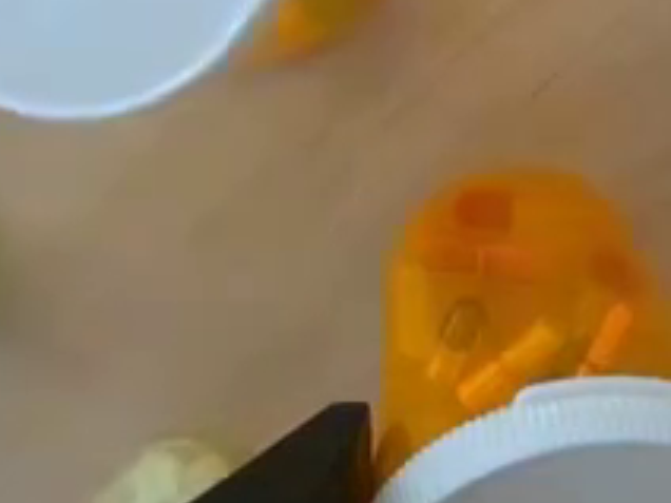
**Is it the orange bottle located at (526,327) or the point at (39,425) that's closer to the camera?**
The orange bottle located at (526,327)

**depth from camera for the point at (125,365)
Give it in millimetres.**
180 millimetres

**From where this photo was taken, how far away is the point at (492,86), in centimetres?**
15.5 centimetres

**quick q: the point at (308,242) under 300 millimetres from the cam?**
Yep

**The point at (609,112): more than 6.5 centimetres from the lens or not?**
Yep

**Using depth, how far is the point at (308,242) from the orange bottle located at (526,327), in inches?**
1.9 inches

